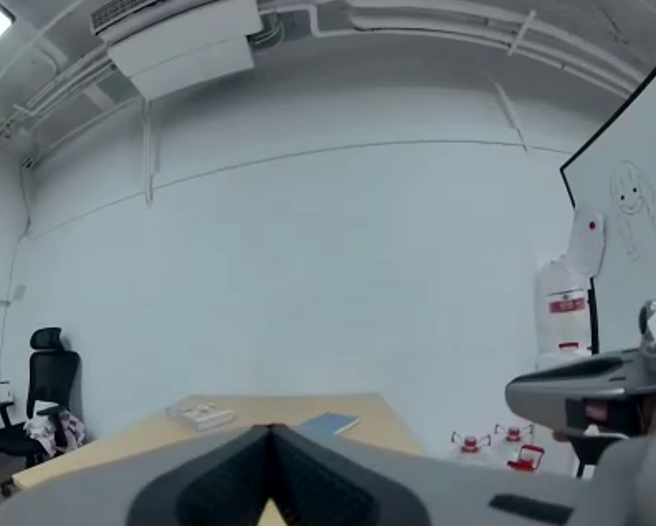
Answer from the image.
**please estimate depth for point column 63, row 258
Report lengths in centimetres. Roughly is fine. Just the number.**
131

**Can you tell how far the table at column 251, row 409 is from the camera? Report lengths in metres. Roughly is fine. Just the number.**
0.89

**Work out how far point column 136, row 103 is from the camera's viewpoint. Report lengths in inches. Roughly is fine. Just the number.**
61

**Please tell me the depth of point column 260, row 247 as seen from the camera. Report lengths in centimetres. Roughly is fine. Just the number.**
132

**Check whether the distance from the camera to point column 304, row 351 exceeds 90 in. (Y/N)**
N

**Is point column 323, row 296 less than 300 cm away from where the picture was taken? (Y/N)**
Y

